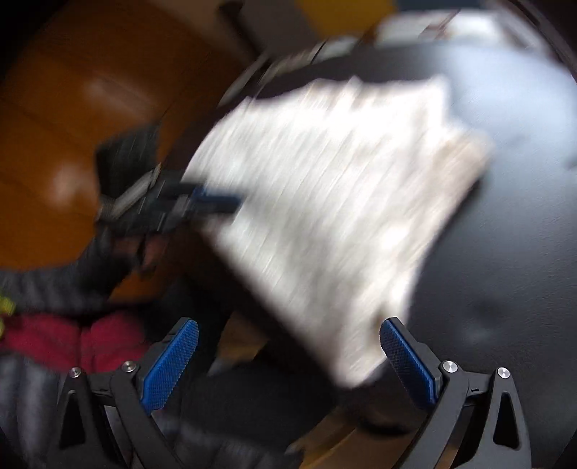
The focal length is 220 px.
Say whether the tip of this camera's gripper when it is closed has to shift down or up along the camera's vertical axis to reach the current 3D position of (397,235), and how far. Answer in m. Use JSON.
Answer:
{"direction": "up", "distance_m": 0.049}

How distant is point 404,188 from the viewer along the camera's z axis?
0.154 m

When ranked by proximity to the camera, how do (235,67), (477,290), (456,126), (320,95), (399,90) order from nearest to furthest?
(477,290) < (456,126) < (399,90) < (320,95) < (235,67)

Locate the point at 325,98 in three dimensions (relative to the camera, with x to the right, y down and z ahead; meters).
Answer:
(0.051, -0.211, 0.250)

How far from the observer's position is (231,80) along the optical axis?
3.916 ft

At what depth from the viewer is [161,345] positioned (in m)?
0.077

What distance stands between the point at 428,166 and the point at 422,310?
0.373 ft

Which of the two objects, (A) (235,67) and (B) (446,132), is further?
(A) (235,67)

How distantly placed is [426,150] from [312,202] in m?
0.116

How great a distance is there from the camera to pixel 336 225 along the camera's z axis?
0.580 ft

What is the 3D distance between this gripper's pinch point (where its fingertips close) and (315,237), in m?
0.078

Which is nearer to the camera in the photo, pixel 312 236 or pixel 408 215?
pixel 408 215

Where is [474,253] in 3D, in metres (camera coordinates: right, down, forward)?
(0.124, 0.001, 0.110)

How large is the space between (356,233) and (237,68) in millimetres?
1726

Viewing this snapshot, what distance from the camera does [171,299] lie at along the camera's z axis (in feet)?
1.142

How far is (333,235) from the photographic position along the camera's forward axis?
0.580 ft

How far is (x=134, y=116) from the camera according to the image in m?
0.871

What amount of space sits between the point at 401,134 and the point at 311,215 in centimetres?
12.0

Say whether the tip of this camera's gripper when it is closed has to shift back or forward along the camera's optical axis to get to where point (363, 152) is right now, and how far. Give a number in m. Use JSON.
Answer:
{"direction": "forward", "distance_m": 0.057}

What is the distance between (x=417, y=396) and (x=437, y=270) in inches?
3.65

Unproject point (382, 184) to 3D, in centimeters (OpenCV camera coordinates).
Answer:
(7.7, -5.6, 16.6)

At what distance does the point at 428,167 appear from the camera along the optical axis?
0.146 metres

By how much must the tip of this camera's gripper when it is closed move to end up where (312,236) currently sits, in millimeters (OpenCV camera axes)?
(19, -50, 59)

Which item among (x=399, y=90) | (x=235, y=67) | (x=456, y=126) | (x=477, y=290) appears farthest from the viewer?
(x=235, y=67)

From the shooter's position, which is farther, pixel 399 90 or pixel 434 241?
pixel 399 90

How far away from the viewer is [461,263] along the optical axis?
115mm

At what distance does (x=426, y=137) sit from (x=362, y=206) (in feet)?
0.310
